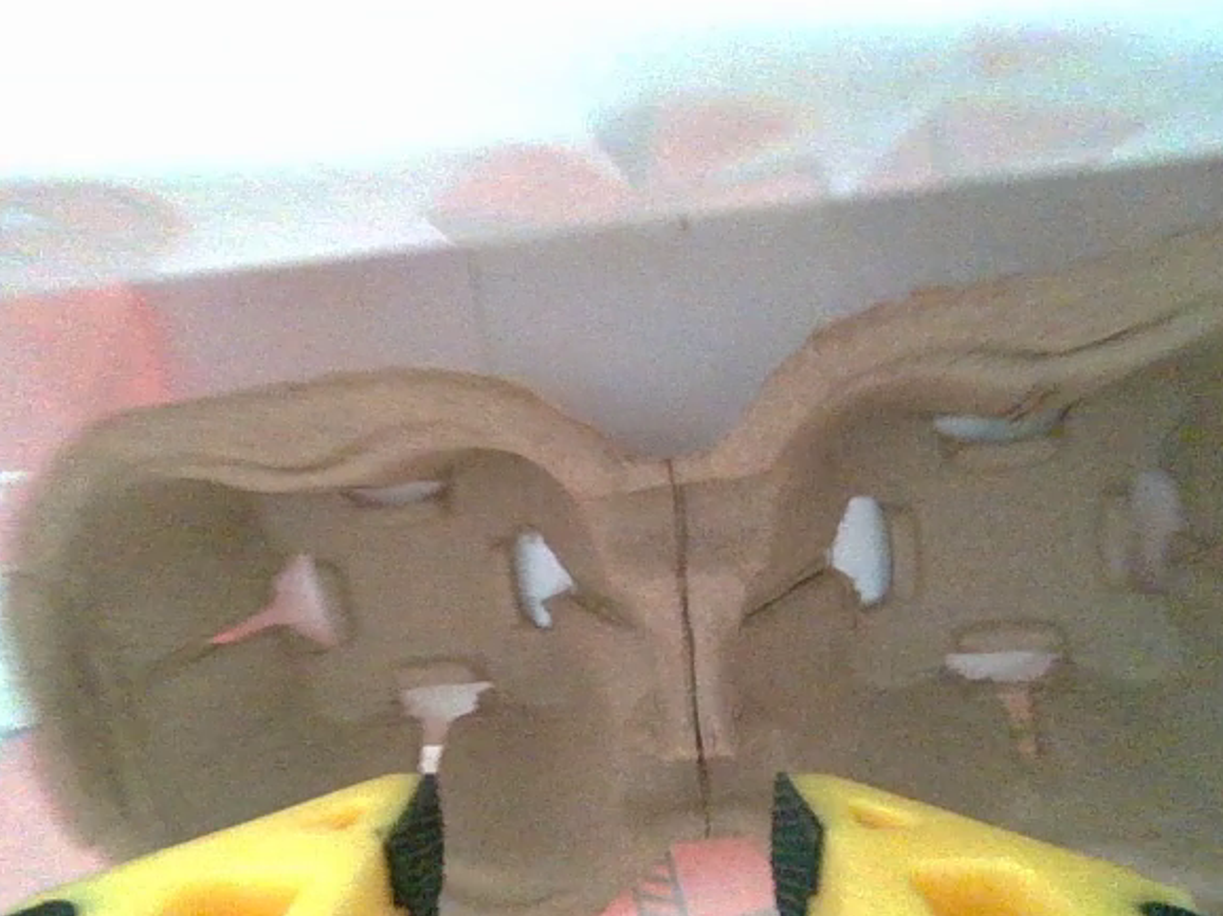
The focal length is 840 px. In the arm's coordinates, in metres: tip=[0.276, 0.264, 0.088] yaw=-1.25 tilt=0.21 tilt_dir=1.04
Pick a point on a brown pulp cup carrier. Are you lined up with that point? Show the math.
Brown pulp cup carrier: pixel (1052, 667)
Where the gripper would land: (659, 563)
Error right in the picture ≈ 0.080 m
Error up in the picture ≈ -0.019 m
Picture right, in the arm's axes = (cos(yaw), sin(yaw)) = (cos(-1.25), sin(-1.25)) = (0.315, -0.949)
Picture up, in the arm's axes = (-sin(yaw), cos(yaw)) = (0.949, 0.315)
Move = error right × picture right + error up × picture up = 0.080 × (0.315, -0.949) + (-0.019) × (0.949, 0.315) = (0.007, -0.082) m
New position = tip + move = (0.276, 0.264) + (0.007, -0.082) = (0.283, 0.182) m
Distance to move = √(0.007² + (-0.082)²) = 0.082 m
Lined up (within 0.02 m)? 0.082 ≥ 0.02, so no
